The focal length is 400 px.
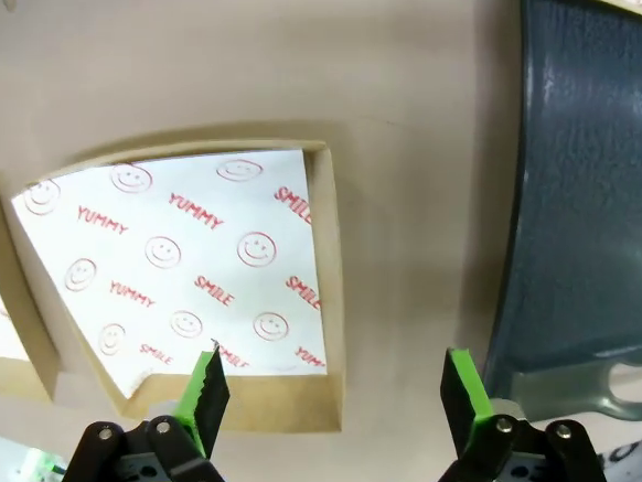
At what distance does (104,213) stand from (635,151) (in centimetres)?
24.5

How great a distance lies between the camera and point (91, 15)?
136 millimetres

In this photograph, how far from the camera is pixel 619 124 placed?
141 millimetres

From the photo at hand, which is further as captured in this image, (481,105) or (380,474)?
(380,474)

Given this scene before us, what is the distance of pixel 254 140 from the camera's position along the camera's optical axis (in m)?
0.154

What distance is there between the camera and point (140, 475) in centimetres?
8.5

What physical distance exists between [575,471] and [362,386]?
0.157 meters

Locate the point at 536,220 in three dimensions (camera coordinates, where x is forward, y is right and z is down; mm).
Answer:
(163, 97, -10)

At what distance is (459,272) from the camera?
18.3 cm

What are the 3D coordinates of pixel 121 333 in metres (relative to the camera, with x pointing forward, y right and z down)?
(0.191, -0.106, 0.049)

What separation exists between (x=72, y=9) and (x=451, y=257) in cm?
21.2

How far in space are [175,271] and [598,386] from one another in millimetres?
256

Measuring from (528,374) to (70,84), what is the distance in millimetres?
282

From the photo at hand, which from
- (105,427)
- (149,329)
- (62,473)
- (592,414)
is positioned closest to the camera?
(105,427)

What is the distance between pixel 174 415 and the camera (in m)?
0.098

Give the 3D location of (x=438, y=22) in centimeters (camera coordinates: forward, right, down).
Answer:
(13.7, 4.6, -8.7)

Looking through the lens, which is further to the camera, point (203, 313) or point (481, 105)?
point (203, 313)

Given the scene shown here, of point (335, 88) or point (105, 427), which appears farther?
point (335, 88)

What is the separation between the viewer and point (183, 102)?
15.4 centimetres

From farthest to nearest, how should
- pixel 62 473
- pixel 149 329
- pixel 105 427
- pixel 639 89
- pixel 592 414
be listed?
pixel 62 473 → pixel 592 414 → pixel 149 329 → pixel 639 89 → pixel 105 427

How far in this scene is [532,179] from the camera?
0.155 m

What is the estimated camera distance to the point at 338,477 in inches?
10.26

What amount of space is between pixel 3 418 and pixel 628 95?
52.3 centimetres
